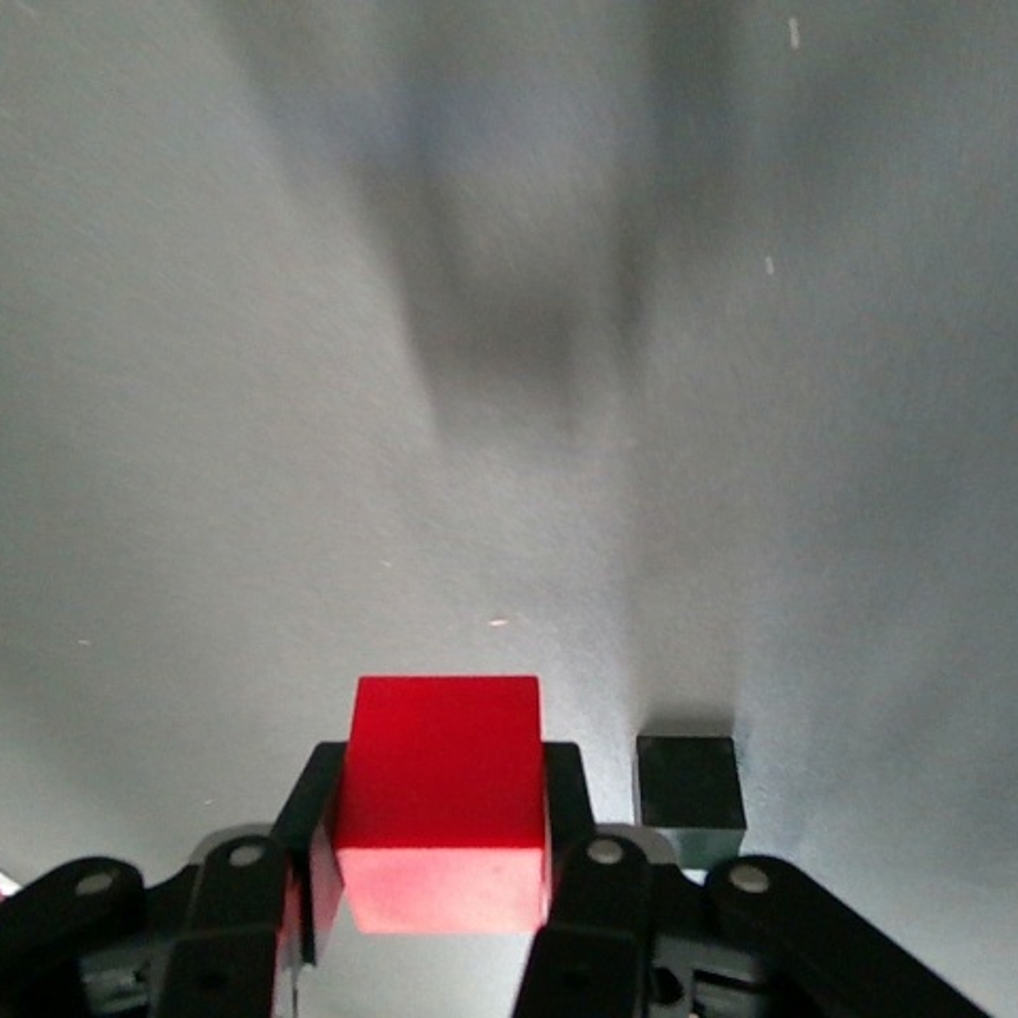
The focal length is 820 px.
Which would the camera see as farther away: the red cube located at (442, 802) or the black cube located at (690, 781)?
The black cube.
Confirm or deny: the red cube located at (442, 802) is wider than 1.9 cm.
Yes.
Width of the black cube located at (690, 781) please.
About 3.6 cm.
